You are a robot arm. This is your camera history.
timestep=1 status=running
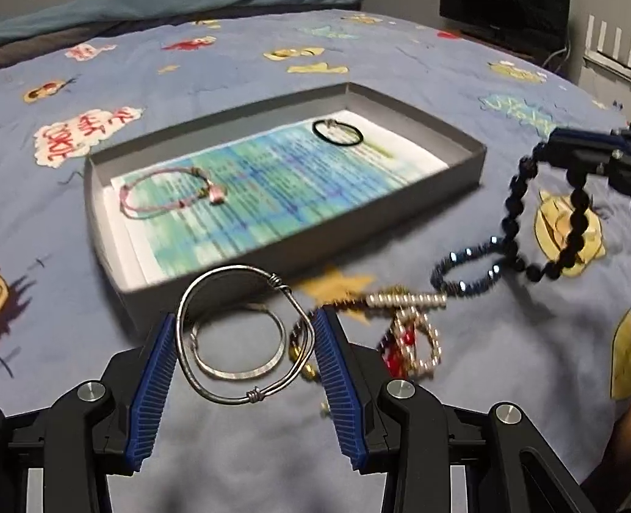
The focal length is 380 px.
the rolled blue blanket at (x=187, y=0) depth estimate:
96 centimetres
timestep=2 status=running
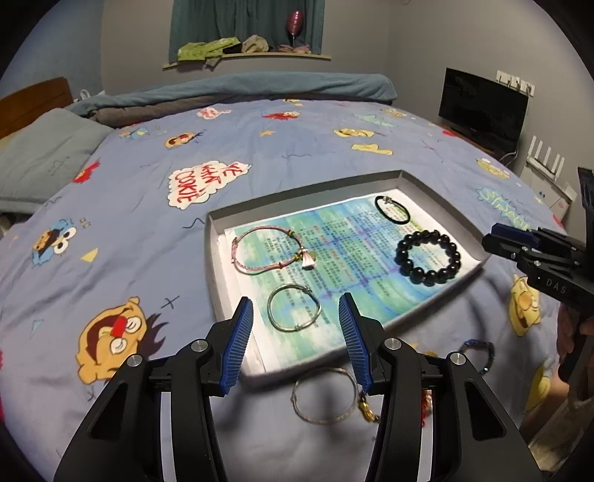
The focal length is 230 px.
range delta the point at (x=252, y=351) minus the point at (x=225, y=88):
-69 centimetres
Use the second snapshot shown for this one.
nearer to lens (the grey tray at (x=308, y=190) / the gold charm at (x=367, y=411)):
the gold charm
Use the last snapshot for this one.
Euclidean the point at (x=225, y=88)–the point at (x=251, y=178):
85 centimetres
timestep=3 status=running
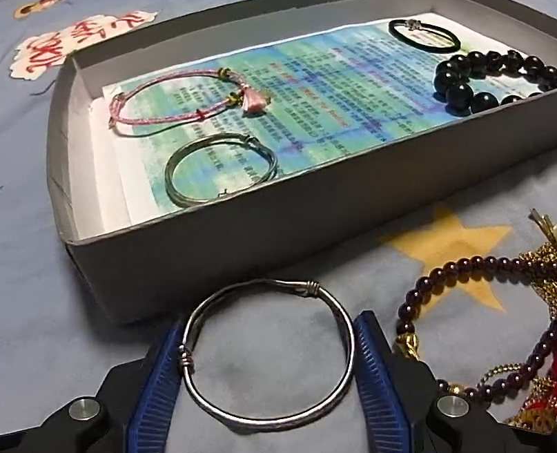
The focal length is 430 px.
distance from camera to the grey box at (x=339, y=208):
13 centimetres
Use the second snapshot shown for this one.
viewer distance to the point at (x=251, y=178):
36 centimetres
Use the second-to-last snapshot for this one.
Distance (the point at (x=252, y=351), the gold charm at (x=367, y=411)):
10 centimetres
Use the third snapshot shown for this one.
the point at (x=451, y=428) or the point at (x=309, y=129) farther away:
the point at (x=309, y=129)
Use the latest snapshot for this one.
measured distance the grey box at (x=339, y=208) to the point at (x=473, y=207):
6 centimetres
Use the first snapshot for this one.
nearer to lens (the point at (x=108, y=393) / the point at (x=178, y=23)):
the point at (x=108, y=393)
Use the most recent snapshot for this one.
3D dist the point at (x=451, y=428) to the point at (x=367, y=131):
14 centimetres
